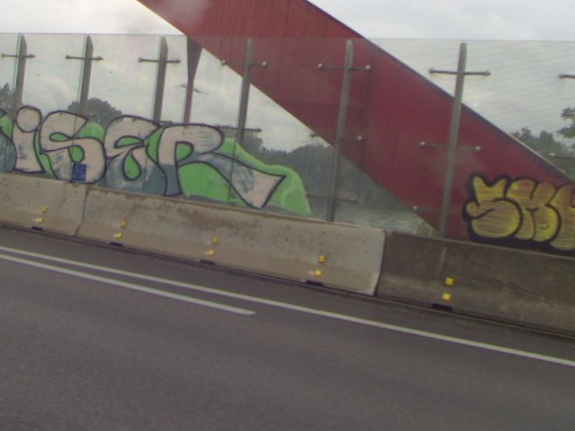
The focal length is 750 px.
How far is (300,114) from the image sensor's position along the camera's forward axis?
14.6 metres

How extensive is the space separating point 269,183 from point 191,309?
220 inches

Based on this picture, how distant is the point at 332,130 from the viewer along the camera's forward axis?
46.5 ft

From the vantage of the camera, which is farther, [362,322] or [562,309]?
[562,309]

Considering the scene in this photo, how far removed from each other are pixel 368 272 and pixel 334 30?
15.4 ft

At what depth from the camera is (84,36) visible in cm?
1584

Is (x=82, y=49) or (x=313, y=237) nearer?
(x=313, y=237)

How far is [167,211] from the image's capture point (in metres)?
13.8

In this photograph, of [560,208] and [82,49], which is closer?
[560,208]

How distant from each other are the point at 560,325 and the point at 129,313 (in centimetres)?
620

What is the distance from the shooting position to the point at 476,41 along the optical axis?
42.0 ft

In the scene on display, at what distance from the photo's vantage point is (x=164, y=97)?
15.3 meters

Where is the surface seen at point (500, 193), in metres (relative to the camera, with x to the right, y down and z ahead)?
(3.33, -0.36, 12.58)

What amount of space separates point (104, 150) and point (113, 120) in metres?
0.63

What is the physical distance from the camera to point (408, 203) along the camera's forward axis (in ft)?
44.4

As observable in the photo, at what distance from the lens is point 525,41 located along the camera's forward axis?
12.4 meters

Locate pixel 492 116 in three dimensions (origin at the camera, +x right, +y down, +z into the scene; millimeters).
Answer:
(3333, -1597, 12992)

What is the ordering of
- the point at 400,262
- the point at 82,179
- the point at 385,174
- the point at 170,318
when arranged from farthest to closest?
the point at 82,179
the point at 385,174
the point at 400,262
the point at 170,318

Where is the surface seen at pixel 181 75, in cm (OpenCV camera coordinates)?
(-213, -273, 1493)

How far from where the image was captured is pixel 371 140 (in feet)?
45.8

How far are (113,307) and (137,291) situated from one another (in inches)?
53.9

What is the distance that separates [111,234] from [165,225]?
3.85 feet

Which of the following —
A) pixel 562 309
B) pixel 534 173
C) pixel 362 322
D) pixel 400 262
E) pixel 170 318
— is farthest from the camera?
pixel 534 173
